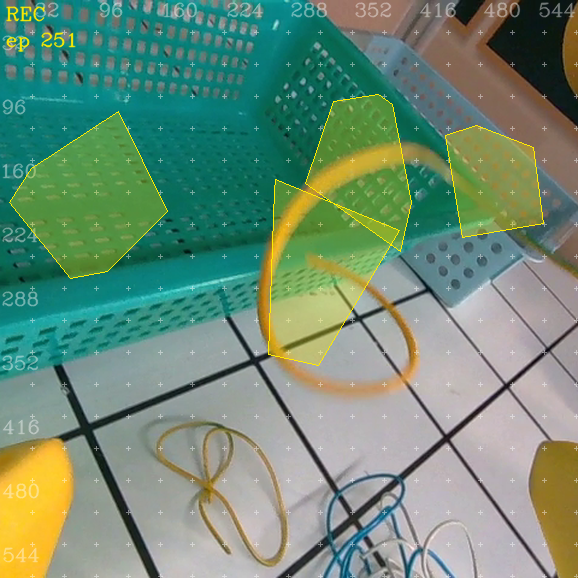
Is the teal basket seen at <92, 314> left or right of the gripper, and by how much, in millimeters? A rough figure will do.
Left 57 mm
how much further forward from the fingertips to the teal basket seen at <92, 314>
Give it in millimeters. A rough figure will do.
46 mm
